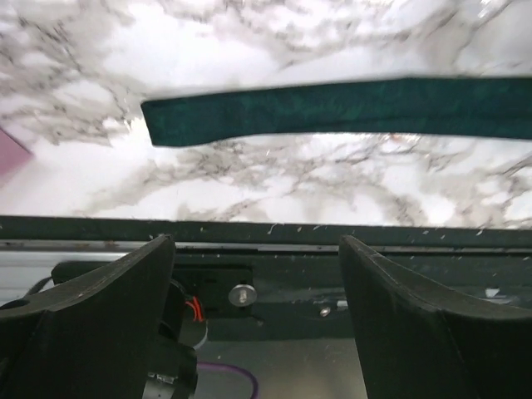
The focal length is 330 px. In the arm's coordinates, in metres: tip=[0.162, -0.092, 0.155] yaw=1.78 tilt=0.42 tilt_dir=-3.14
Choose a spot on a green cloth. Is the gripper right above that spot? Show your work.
Green cloth: at (450, 107)
Going straight down, the gripper lands at: (245, 148)
Gap right in the picture ≈ 0.172 m
Gap up in the picture ≈ 0.033 m
Picture right, in the arm's axes = (cos(yaw), sin(yaw)) = (cos(1.78), sin(1.78)) = (-0.208, 0.978)
Picture up, in the arm's axes = (-sin(yaw), cos(yaw)) = (-0.978, -0.208)
Move = gap right × picture right + gap up × picture up = 0.172 × (-0.208, 0.978) + 0.033 × (-0.978, -0.208) = (-0.068, 0.161) m
New position = tip + move = (0.162, -0.092) + (-0.068, 0.161) = (0.094, 0.069) m
Length of the move = √((-0.068)² + 0.161²) = 0.175 m
Lined up (within 0.02 m)? 0.175 ≥ 0.02, so no
